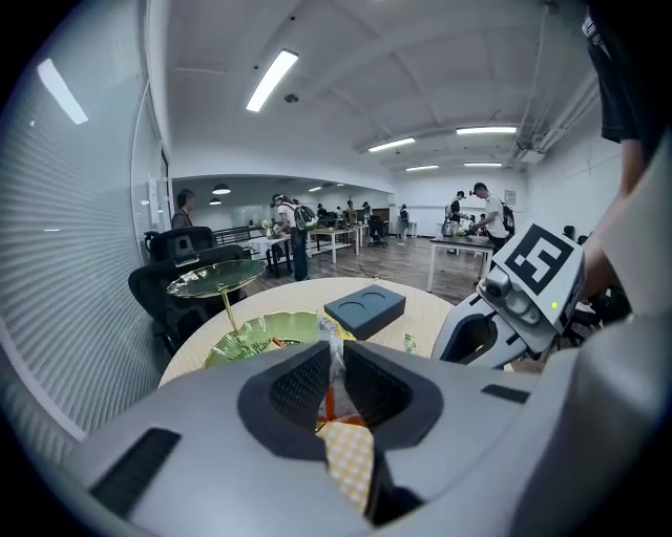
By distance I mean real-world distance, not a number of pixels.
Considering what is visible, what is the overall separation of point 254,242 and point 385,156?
5166 mm

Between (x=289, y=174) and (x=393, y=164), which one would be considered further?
(x=393, y=164)

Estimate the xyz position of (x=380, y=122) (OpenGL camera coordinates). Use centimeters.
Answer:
(113.9, 356.4, -310.0)

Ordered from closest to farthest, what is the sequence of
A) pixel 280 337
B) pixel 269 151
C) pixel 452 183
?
pixel 280 337, pixel 269 151, pixel 452 183

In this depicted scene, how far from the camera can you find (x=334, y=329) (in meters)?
0.128

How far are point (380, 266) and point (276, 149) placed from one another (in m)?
3.590

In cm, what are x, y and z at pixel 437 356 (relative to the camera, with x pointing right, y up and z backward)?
(11.7, -10.6, -14.7)

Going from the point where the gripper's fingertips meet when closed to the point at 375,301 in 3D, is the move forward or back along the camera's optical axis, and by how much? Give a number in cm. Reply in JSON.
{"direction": "forward", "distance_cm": 39.6}

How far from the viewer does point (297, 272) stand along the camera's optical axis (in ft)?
8.899

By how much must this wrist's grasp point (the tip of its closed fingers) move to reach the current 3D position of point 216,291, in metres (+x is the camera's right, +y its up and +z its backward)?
(-0.171, 0.016, -0.077)

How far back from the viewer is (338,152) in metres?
4.101

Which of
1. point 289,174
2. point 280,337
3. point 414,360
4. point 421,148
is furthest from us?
point 421,148

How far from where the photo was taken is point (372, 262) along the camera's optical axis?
11.621ft

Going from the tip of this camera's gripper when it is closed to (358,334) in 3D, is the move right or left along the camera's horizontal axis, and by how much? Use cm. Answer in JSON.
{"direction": "right", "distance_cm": 5.5}

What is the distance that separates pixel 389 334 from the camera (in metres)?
0.446

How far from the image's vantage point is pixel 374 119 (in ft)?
9.821

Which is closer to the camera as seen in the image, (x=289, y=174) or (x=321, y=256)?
(x=289, y=174)

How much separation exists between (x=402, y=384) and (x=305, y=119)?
14.995ft

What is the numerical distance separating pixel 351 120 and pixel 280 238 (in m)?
3.354

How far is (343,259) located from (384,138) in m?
3.683

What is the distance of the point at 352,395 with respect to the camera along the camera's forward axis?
8.8 centimetres

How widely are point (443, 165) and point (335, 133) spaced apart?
3.909 meters

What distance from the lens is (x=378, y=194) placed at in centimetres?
606.3

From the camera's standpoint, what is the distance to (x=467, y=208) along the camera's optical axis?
4.470 meters

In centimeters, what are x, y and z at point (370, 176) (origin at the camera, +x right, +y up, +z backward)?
(123.8, 309.6, -513.3)

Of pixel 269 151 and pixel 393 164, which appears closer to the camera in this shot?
pixel 269 151

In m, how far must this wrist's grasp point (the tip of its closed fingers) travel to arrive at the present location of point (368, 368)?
0.036
